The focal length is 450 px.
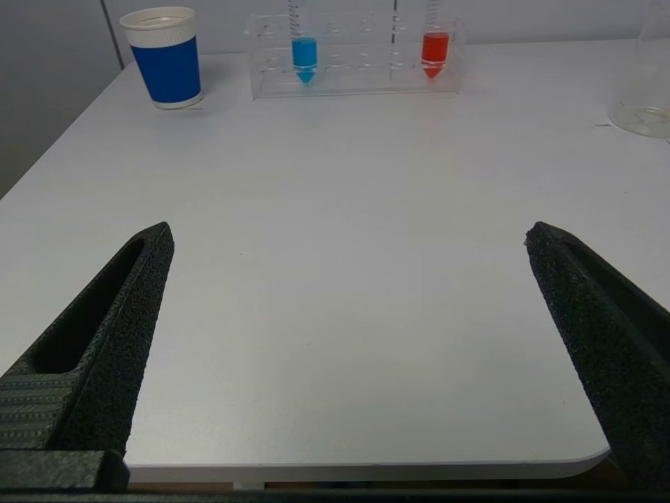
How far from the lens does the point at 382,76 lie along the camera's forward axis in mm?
531

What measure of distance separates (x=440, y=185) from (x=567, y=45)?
0.446m

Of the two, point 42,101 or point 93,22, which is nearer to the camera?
point 93,22

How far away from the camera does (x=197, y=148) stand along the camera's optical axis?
1.451 feet

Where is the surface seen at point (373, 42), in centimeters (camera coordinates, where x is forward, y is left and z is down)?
(65.6, -5.5, -30.5)

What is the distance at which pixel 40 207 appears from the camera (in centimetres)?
37.0

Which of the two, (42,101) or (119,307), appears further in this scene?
(42,101)

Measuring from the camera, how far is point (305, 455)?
213mm

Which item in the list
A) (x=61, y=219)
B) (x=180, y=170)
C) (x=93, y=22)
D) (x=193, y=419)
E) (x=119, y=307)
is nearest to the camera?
(x=119, y=307)

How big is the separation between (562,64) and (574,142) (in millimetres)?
223

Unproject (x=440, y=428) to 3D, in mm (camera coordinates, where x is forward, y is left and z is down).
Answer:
(224, -52, 87)

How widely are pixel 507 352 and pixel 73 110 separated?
2.582 feet

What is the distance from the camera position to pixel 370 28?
25.48 inches

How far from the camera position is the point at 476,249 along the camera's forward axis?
32.4 centimetres

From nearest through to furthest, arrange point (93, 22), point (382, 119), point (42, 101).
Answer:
point (382, 119) → point (93, 22) → point (42, 101)

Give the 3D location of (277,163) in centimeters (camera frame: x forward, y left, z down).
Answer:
(41.6, 5.4, -8.1)

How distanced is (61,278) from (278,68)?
14.14 inches

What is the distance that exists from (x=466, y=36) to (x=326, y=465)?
645 mm

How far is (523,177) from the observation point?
0.394 meters

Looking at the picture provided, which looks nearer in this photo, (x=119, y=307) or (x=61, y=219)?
(x=119, y=307)

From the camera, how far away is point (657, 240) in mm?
330

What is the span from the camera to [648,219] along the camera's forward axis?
0.350 m

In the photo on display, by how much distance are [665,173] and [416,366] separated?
1.015 feet
